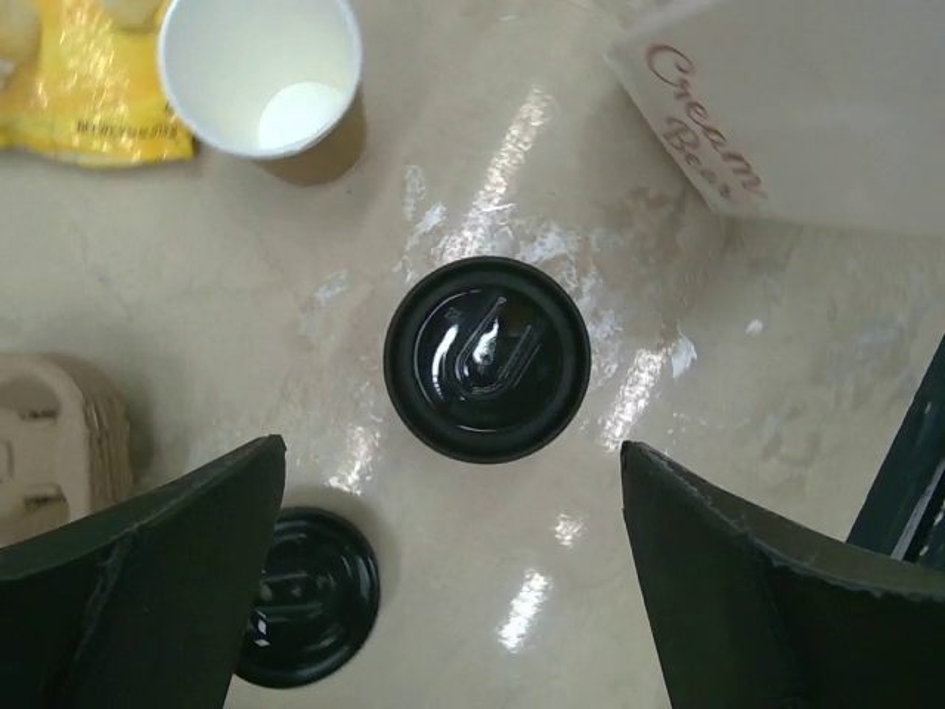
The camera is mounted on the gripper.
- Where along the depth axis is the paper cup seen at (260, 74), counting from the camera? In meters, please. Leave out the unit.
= 0.303
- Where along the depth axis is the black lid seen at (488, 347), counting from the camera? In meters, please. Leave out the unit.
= 0.238
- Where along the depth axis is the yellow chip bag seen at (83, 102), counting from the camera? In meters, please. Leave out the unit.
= 0.314
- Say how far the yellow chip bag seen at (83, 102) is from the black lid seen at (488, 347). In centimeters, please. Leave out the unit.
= 27.2
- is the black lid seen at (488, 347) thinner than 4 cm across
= No
